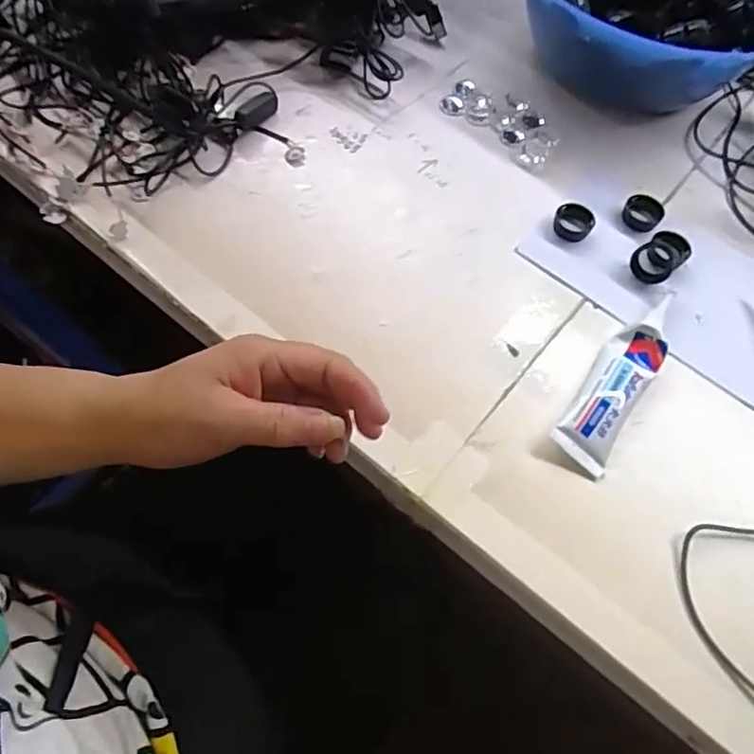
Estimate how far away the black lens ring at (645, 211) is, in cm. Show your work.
Edges: (621, 213), (664, 213)
Real span ~ 3.3 cm
Span in the image = 664 - 621 = 43 px
Focal length ~ 610 px
Depth = focal length * real span / span in the image = 610 * 3.3 / 43 = 46.8 cm
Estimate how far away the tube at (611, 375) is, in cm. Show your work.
Edges: (670, 292), (578, 464)
Real span ~ 12.4 cm
Span in the image = sqrt((670 - 578)**2 + (464 - 292)**2) = 195 px
Depth = focal length * real span / span in the image = 610 * 12.4 / 195 = 38.8 cm
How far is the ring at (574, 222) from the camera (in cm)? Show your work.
Edges: (552, 222), (595, 222)
Real span ~ 3.2 cm
Span in the image = 595 - 552 = 43 px
Depth = focal length * real span / span in the image = 610 * 3.2 / 43 = 45.4 cm
